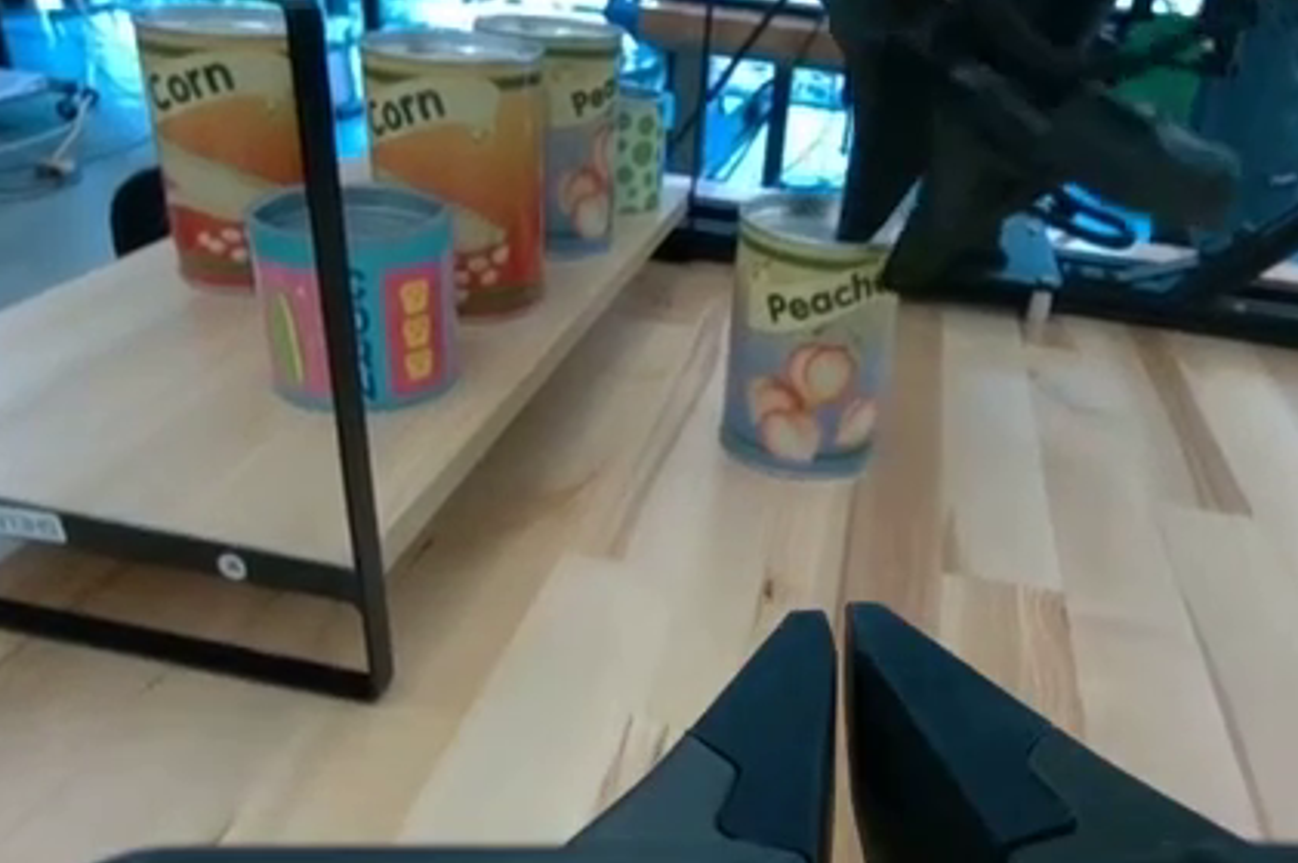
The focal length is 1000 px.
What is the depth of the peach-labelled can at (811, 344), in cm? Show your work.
Actual size ≈ 11.0 cm
Edge pixels: (803, 476), (821, 196)
Apparent size = √((821 − 803)² + (476 − 196)²) = 281 px
Depth = focal length × actual size / apparent size = 1000 × 11.0 / 281 = 39.1 cm
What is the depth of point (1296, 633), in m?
0.344
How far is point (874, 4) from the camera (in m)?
0.276
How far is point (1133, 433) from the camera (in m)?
0.466
